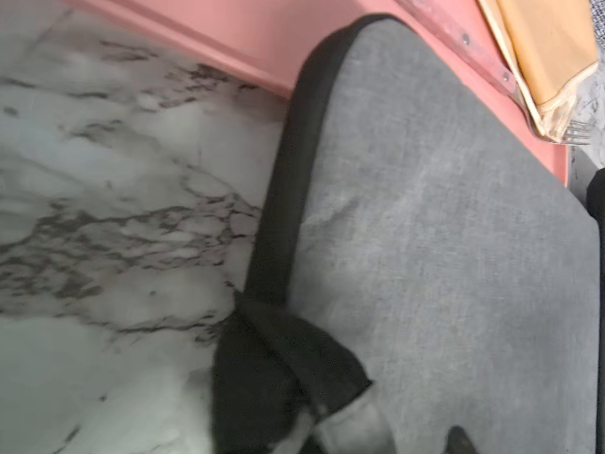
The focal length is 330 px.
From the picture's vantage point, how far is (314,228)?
100mm

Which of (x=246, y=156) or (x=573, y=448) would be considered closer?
(x=246, y=156)

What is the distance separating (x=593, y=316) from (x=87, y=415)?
0.31 meters

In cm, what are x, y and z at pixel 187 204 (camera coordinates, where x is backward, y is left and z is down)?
(-13.0, 3.8, -0.7)

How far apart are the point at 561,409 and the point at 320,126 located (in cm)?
22.0

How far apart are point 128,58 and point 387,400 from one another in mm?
135

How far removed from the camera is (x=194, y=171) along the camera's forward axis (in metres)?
0.13

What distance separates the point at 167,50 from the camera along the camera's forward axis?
0.13 m

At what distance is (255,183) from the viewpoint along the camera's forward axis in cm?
14.1

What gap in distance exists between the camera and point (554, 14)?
24.0 centimetres

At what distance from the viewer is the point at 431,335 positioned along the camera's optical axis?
0.397 ft

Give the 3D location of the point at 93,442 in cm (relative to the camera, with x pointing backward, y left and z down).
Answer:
(-11.3, 6.1, 6.1)

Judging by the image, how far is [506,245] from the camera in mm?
150

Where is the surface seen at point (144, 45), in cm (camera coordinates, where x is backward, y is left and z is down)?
(-12.6, 4.9, -5.4)

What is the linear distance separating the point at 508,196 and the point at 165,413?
0.17m

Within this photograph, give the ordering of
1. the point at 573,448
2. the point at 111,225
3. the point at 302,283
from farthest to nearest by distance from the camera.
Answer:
the point at 573,448 > the point at 111,225 > the point at 302,283

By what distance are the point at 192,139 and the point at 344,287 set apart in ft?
0.24

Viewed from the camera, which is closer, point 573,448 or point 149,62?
point 149,62

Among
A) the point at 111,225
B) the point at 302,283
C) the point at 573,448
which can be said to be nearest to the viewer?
the point at 302,283

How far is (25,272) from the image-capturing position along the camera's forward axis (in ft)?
0.36

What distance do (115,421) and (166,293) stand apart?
0.04 meters

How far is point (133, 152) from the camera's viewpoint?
124 mm
